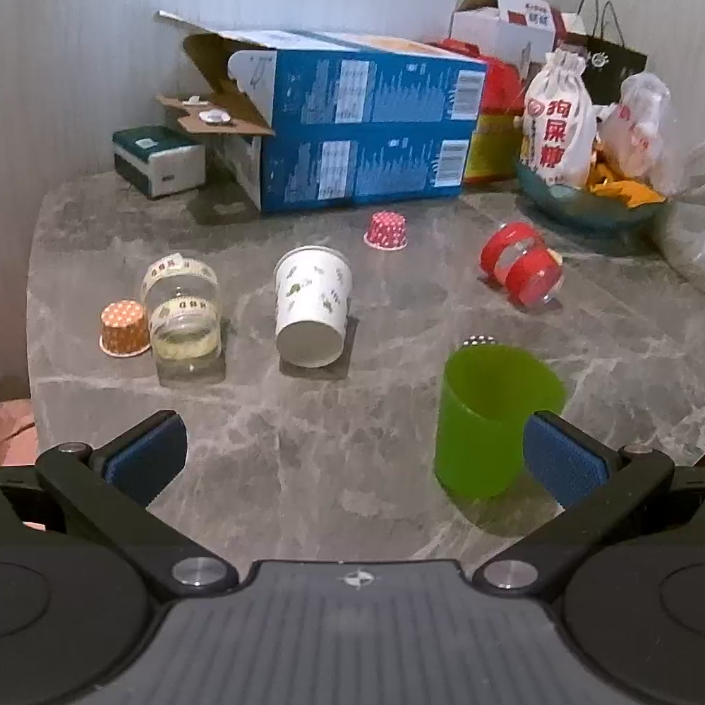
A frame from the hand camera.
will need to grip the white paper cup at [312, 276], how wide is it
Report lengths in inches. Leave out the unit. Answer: 2.1
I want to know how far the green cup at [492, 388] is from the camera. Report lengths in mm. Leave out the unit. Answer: 316
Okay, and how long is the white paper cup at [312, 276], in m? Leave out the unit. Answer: 0.097
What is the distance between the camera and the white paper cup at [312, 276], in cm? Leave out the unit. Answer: 40.2
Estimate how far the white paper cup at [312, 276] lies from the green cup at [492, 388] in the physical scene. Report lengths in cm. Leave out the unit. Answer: 16.3
